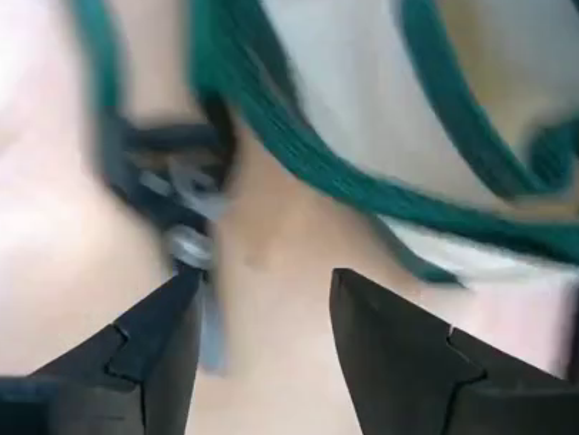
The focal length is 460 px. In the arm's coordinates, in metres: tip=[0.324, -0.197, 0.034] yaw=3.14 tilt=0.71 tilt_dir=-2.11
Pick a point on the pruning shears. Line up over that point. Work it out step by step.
Pruning shears: pixel (176, 210)
Where the gripper would land: (204, 296)
Gap right in the picture ~ -0.012 m
Gap up in the picture ~ 0.026 m
Picture right, in the arm's axes = (cos(yaw), sin(yaw)) = (cos(3.14), sin(3.14)) = (-1.000, 0.002)
Picture up, in the arm's axes = (-sin(yaw), cos(yaw)) = (-0.002, -1.000)
Move = gap right * picture right + gap up * picture up = -0.012 * (-1.000, 0.002) + 0.026 * (-0.002, -1.000) = (0.012, -0.026) m
Goal = tip + move = (0.324, -0.197) + (0.012, -0.026) = (0.336, -0.223) m
Length of the move = sqrt(0.012**2 + (-0.026)**2) = 0.029 m
Lined up to begin with (within 0.02 m)? 0.029 >= 0.02, so no
